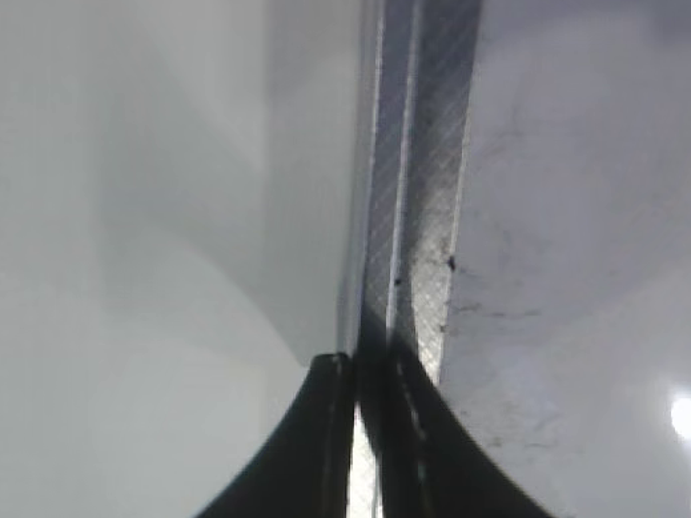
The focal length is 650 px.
Work out how far point column 417, row 457 is from the camera's viewpoint. Answer in inches. Write numbers in words.

three inches

Is point column 503, row 498 more distant from the camera than 1 inch? True or false?

true

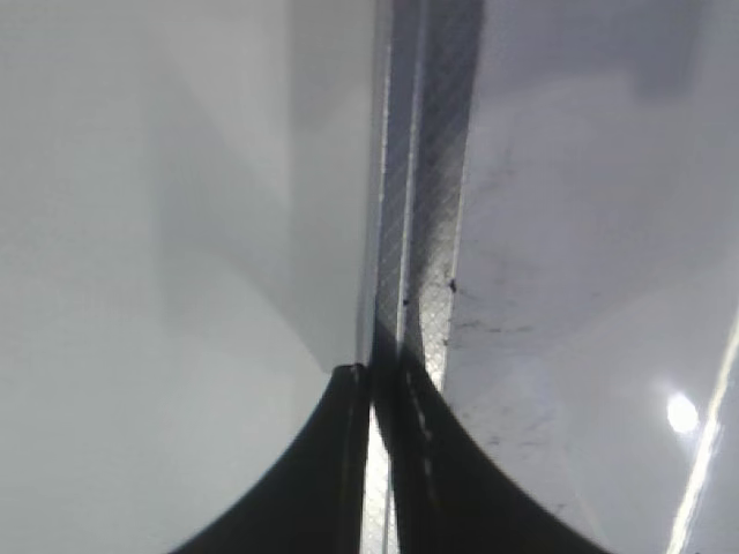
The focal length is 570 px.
Work out how far point column 69, row 492 is from the camera's viewpoint. Answer in inches. Write numbers in words.

seven inches

Is point column 43, row 428 more distant from the camera than 15 inches? True or false?

false

